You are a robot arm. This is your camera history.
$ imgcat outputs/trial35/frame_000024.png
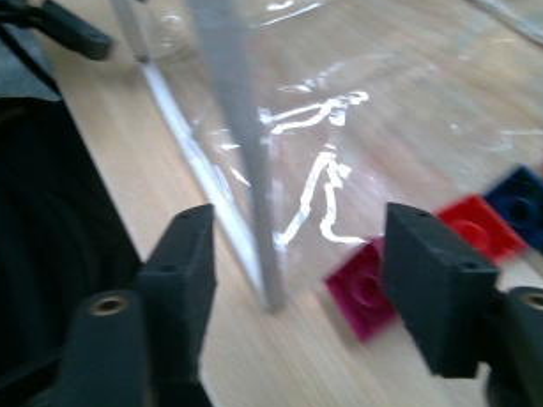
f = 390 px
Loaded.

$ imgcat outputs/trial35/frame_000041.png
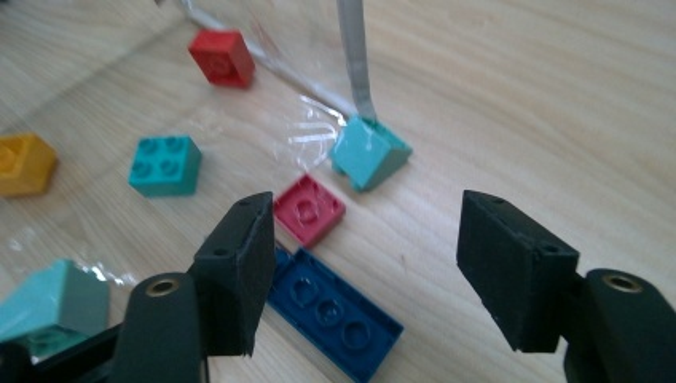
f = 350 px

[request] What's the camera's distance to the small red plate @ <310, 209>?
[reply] 19.2 cm
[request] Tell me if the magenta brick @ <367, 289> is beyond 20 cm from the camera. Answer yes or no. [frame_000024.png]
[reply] no
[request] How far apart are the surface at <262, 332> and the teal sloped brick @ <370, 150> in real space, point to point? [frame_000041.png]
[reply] 10.9 cm
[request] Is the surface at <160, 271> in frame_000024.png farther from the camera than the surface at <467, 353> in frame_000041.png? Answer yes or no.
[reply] no
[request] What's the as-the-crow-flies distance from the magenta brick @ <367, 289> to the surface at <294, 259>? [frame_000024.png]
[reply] 4.0 cm
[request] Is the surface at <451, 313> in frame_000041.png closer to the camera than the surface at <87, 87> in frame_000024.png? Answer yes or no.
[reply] yes
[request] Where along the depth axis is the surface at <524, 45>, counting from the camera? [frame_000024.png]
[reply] 25.7 cm
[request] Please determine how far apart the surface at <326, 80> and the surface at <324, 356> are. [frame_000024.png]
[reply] 17.0 cm
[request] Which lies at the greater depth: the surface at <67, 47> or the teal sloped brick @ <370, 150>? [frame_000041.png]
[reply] the surface at <67, 47>
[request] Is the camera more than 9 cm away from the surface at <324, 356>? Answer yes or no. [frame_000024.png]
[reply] yes
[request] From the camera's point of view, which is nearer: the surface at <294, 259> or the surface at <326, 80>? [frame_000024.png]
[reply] the surface at <294, 259>
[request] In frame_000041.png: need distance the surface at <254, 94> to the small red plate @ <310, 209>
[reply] 10.5 cm
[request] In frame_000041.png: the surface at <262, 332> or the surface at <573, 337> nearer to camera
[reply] the surface at <573, 337>
